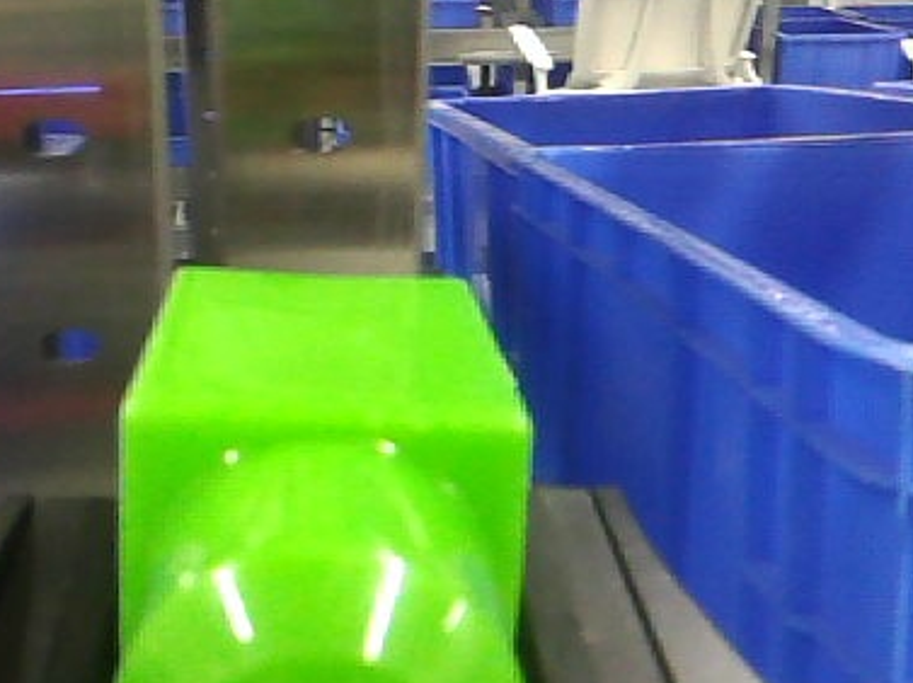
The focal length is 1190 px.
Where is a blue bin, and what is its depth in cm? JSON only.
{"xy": [802, 405], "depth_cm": 30.5}
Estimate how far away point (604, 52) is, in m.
2.521
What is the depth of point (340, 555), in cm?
8.4
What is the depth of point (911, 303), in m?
0.652
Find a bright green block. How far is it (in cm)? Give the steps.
Pixel: (323, 502)
Opposite edges: (121, 564), (525, 568)
Size in the image = √((525 − 121)² + (568 − 564)²) = 404 px
Real size ≈ 3.2 cm
Distance = focal length × real size ÷ size in the image = 1190 × 3.2 ÷ 404 = 9.4 cm
